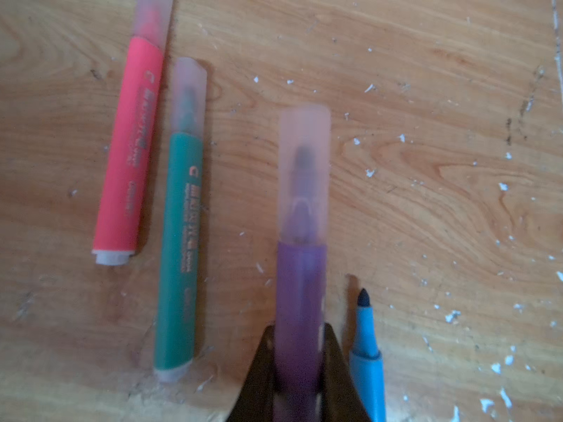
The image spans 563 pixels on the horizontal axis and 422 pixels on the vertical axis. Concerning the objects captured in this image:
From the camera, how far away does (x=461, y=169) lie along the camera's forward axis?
0.130m

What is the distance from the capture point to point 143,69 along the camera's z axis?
11.4 centimetres

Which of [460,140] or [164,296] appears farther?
[460,140]

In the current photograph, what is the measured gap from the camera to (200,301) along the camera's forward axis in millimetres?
115

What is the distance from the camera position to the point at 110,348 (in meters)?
0.112

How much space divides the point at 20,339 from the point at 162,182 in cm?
8.6

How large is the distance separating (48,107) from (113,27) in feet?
0.168

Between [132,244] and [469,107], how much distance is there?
7.65 inches

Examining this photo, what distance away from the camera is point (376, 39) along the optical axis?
13.6cm

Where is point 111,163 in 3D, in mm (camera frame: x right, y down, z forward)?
(-75, -20, 108)

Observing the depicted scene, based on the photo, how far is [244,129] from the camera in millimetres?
126

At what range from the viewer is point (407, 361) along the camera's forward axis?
11.7 centimetres

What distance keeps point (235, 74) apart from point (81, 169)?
0.292 ft

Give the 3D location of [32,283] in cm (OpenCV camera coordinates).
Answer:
(-11.2, 3.0, 11.3)

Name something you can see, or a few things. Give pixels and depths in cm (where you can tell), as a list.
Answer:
- capped purple pen (301, 288)
- bench (425, 190): 12.7 cm

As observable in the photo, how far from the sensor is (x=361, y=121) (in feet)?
0.426

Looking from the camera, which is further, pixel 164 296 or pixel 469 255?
pixel 469 255

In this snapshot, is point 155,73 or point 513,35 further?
point 513,35
